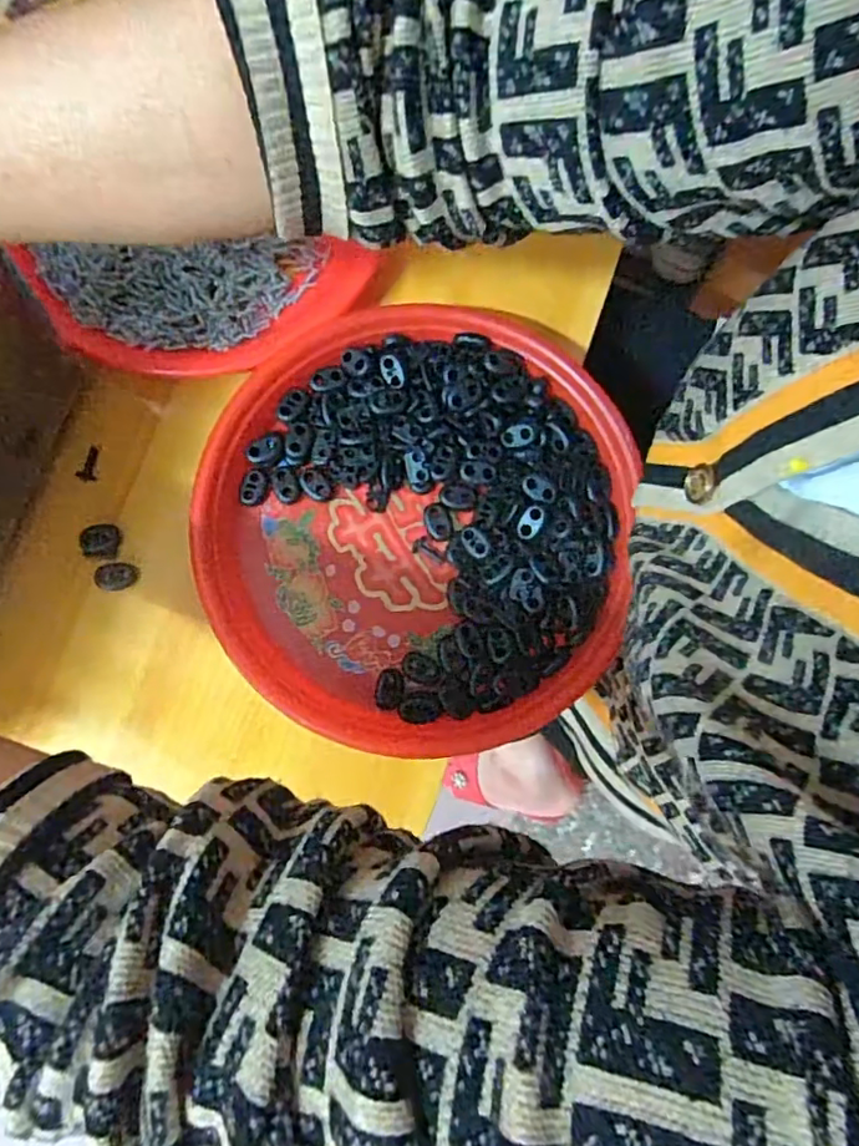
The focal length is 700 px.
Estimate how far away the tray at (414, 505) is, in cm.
37.7
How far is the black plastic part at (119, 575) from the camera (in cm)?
38.0
